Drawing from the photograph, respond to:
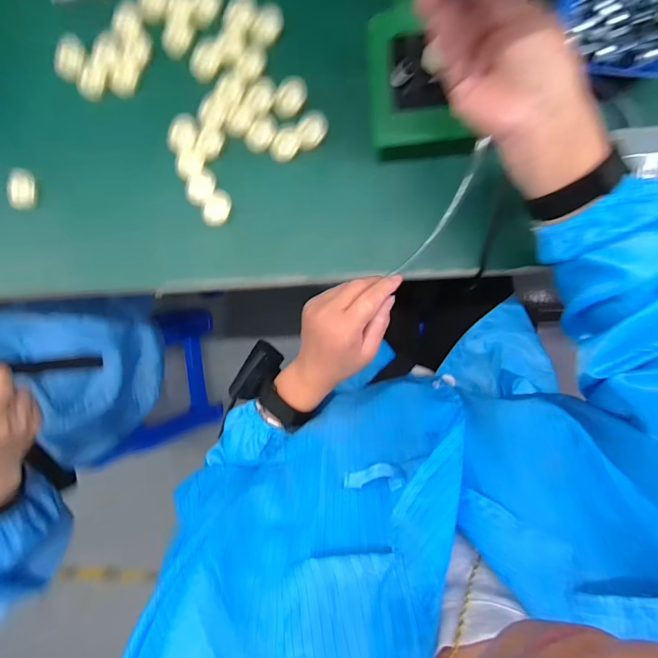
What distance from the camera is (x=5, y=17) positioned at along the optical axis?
1.413 ft

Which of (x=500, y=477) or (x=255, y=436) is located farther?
(x=255, y=436)

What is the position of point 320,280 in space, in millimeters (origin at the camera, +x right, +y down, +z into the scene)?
(-10, -55, 425)

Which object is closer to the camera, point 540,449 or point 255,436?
point 540,449

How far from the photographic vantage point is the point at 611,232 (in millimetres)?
263

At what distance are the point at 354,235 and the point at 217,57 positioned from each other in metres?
0.249

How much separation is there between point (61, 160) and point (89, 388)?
38.5 cm

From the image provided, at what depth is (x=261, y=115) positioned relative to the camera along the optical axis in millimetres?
414

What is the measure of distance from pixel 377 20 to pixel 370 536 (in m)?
0.445

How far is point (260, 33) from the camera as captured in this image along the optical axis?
404 mm

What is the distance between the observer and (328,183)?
413 millimetres

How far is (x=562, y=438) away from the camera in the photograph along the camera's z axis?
0.274 metres

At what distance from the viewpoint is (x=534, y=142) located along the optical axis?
264mm

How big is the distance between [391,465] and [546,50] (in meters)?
0.300

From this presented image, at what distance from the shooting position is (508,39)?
0.253m

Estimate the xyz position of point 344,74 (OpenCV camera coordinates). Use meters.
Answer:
(0.016, -0.266, 0.387)

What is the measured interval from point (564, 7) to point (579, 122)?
0.699 ft

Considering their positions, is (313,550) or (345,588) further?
(313,550)

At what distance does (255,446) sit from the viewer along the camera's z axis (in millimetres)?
382

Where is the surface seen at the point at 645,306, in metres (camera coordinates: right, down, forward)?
(0.241, -0.017, 0.281)

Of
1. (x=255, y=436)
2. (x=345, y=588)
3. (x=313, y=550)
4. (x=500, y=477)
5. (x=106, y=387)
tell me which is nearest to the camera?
(x=345, y=588)

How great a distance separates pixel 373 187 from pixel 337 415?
0.817ft

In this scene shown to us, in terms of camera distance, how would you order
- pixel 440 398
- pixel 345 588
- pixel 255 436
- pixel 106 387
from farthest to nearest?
pixel 106 387, pixel 255 436, pixel 440 398, pixel 345 588
